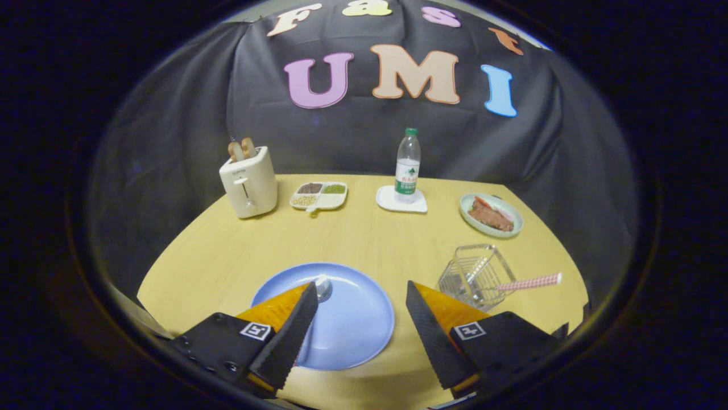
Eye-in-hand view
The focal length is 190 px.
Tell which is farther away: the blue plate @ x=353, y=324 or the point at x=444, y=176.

point at x=444, y=176

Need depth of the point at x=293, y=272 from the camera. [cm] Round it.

28

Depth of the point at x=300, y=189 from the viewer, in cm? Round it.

56

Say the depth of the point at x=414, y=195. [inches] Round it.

22

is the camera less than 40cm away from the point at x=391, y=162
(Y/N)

N

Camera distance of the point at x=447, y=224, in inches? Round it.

17

